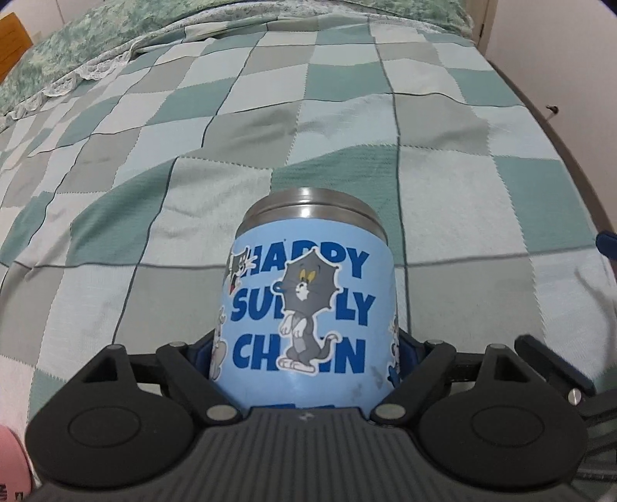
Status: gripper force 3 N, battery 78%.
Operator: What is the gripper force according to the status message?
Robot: The gripper force is 3 N.
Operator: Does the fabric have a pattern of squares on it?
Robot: Yes, the fabric has a pattern of squares.
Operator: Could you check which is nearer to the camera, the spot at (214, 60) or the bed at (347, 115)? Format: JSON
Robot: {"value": "bed at (347, 115)"}
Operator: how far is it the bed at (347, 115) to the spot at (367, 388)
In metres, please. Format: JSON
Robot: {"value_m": 0.252}
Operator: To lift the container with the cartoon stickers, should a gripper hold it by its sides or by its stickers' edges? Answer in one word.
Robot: Sides
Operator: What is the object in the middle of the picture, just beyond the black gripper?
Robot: It is a blue cylindrical container with a metallic rim, blue lettering and cartoon cat stickers.
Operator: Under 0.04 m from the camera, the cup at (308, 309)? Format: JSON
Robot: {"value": false}
